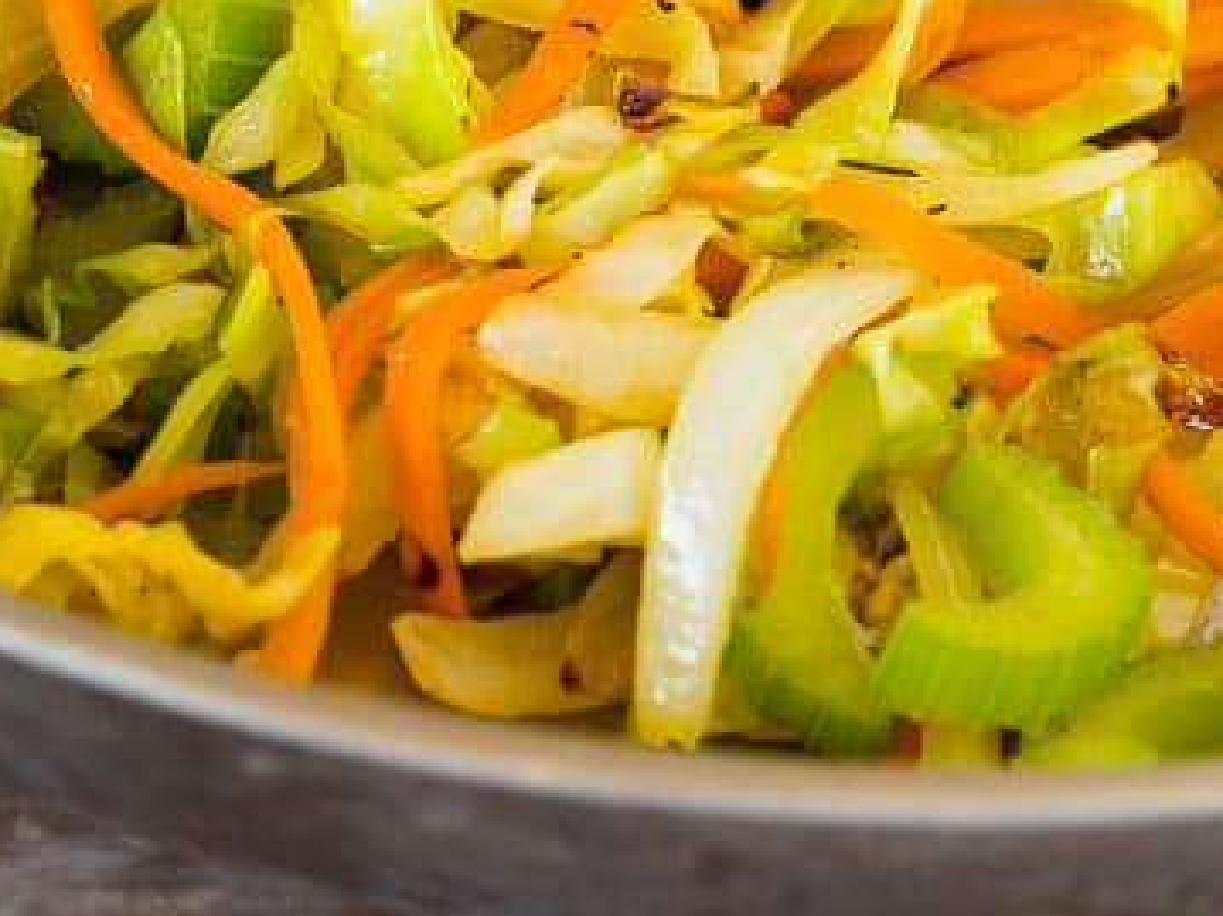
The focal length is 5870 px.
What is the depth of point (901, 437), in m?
0.463
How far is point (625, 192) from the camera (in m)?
0.476
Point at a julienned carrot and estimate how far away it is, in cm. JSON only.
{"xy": [195, 178], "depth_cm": 47.8}
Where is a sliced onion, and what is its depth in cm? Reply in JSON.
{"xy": [730, 475], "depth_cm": 45.0}
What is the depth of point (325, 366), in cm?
46.2
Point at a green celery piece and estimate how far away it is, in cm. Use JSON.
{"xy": [805, 587], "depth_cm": 45.1}
